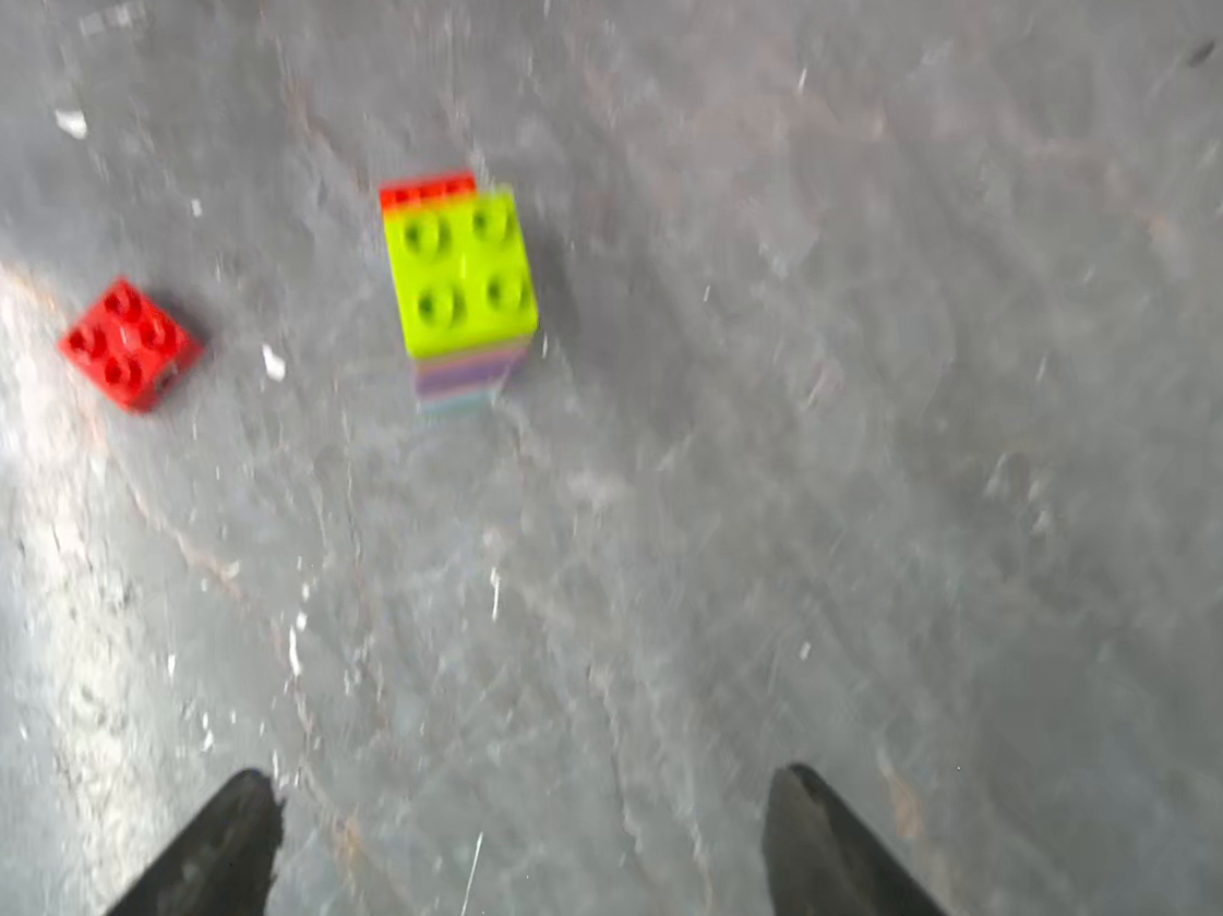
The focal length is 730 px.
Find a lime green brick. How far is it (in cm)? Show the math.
Pixel: (455, 244)
Opposite edges: (445, 198), (475, 347)
Apparent size = √((475 - 445)² + (347 - 198)²) = 152 px
True size ≈ 3.4 cm
Distance = focal length × true size / apparent size = 730 × 3.4 / 152 = 16.3 cm
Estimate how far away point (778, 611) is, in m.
0.29
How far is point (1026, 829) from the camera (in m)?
0.28
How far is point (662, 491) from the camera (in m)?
0.29
